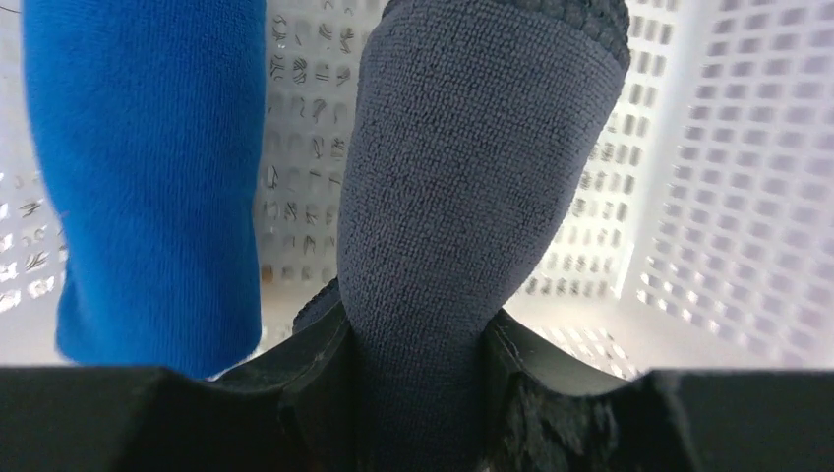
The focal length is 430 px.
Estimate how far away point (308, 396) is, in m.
0.07
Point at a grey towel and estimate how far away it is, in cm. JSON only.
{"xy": [491, 76], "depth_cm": 7.9}
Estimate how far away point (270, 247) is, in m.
0.21
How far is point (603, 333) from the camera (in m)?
0.26
